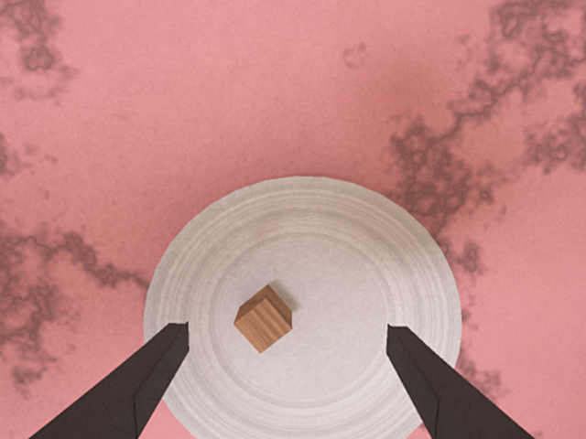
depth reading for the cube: 211mm.
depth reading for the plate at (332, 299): 239mm.
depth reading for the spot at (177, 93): 219mm.
